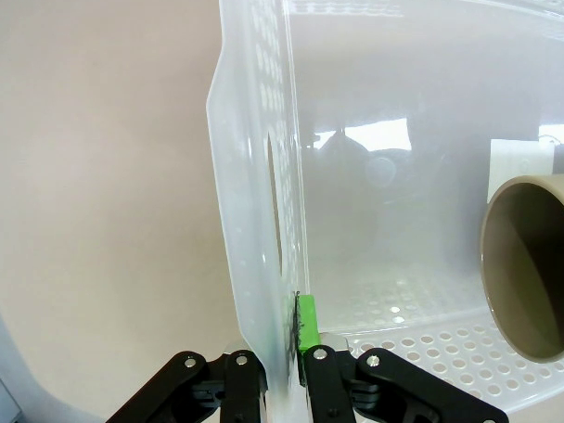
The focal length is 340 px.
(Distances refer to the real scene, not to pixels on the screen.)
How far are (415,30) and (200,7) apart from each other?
122mm

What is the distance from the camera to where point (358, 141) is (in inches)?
7.00

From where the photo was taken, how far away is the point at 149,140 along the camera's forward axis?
0.20 m

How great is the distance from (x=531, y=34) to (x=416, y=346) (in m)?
0.21

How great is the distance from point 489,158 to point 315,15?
12.7 centimetres

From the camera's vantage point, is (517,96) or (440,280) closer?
(517,96)

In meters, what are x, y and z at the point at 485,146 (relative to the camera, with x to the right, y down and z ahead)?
(0.118, -0.038, 0.167)

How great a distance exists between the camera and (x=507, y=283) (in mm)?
184

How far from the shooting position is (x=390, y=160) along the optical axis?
0.590 ft

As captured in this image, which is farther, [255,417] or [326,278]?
[326,278]

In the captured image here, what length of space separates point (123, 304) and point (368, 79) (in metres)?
0.25

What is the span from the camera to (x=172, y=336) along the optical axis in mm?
255

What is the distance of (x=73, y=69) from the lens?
7.68 inches

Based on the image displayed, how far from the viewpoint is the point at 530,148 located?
0.524 feet

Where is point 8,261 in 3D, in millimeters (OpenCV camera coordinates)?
(-294, 53, 274)

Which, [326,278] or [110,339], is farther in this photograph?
[110,339]

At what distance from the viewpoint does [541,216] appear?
174mm

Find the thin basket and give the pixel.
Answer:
[251, 173]
